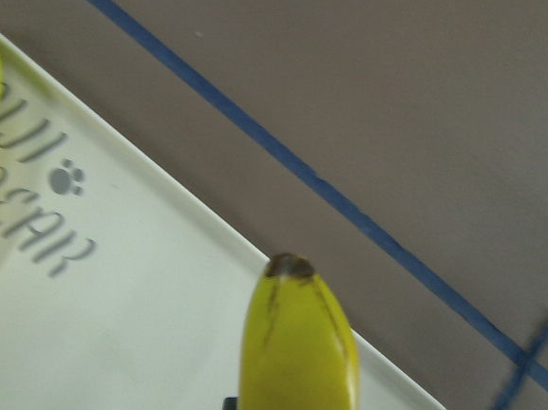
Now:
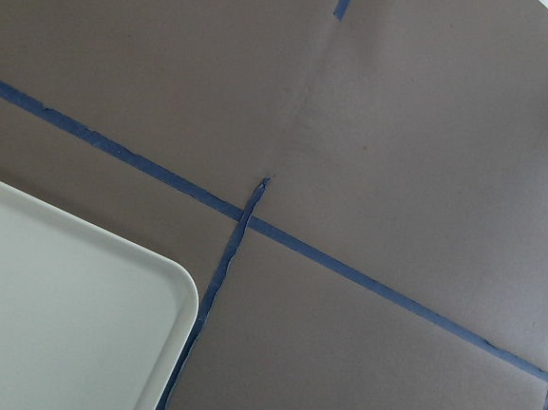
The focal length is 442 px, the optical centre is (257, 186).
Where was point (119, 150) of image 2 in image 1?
[388, 243]
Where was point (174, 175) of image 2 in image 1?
[445, 285]
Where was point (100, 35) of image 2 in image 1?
[391, 107]
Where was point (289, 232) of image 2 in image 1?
out of view
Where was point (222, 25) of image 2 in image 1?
[531, 110]
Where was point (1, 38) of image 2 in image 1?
[291, 98]
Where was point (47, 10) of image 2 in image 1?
[341, 74]
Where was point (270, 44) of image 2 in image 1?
out of view
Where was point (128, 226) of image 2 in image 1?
[383, 338]
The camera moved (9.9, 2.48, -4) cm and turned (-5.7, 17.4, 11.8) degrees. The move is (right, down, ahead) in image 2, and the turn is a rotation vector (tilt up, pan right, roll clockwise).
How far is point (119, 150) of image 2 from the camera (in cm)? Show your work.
In image 1: (388, 243)
Lens distortion: small
With the camera's turn undone = (388, 243) rotated by (5.7, -17.4, -11.8) degrees = (255, 184)
Shift in x = 255 - 119 = 136 px
Pixels from centre = 255 - 257 = -2 px
Depth = (focal length * move right - pixels from centre * move ahead) / shift = (442 * 9.9 - (-2) * (-4)) / 136 = (4375.8 - 8) / 136 = 4367.8 / 136 = 32.1 cm
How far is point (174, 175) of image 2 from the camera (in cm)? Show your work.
In image 1: (445, 285)
Lens distortion: small
With the camera's turn undone = (445, 285) rotated by (5.7, -17.4, -11.8) degrees = (310, 210)
Shift in x = 310 - 174 = 136 px
Pixels from centre = 310 - 257 = 53 px
Depth = (focal length * move right - pixels from centre * move ahead) / shift = (442 * 9.9 - 53 * (-4)) / 136 = (4375.8 - (-212)) / 136 = 4587.8 / 136 = 33.7 cm
